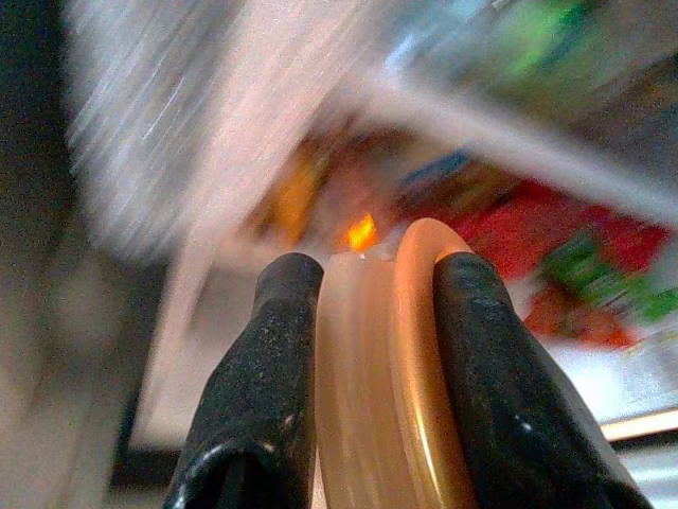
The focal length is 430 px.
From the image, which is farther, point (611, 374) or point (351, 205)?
point (611, 374)

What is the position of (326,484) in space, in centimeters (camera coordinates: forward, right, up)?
(7.3, -0.3, -3.8)

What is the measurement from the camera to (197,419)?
0.199 feet

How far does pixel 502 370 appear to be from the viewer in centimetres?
6.1

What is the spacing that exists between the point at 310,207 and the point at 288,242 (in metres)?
0.05

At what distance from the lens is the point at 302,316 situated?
77mm

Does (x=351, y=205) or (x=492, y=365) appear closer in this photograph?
(x=492, y=365)

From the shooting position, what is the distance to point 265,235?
0.47 meters

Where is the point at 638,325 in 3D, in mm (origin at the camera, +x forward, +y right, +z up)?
(580, 397, -91)

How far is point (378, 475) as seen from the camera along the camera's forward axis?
6.8 centimetres

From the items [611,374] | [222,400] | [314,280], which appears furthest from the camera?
[611,374]

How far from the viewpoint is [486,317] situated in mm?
70

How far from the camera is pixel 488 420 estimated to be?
2.26 inches

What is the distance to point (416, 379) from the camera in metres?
0.07

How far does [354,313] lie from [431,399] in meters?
0.03

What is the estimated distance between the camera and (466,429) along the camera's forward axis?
2.41 inches

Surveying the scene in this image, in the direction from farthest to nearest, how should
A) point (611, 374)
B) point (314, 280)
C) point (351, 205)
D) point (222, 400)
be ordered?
1. point (611, 374)
2. point (351, 205)
3. point (314, 280)
4. point (222, 400)

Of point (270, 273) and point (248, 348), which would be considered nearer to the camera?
point (248, 348)

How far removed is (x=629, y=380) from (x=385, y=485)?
67.2 centimetres

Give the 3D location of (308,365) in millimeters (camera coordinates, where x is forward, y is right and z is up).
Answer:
(68, -5, -17)
